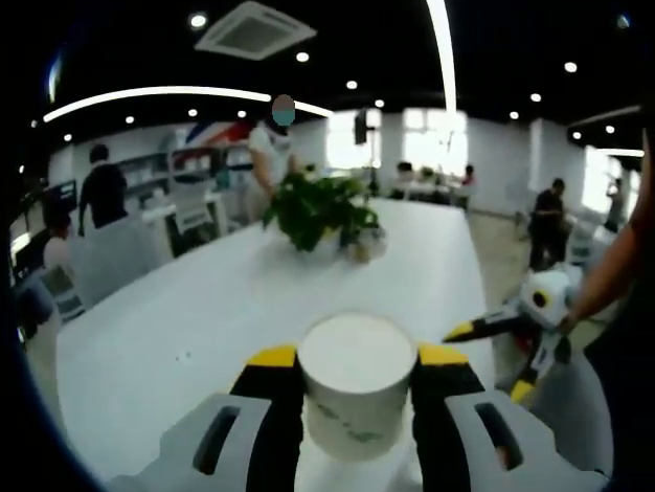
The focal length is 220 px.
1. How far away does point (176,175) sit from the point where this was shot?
396 cm, roughly.
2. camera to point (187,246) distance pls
Around 248 cm.
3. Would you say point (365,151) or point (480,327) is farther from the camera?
My answer is point (365,151).
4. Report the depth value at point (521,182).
Maybe 356 cm.
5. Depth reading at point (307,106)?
Somewhere near 471 cm.
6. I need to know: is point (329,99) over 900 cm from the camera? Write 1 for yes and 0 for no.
0
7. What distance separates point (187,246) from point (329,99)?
Approximately 452 cm.
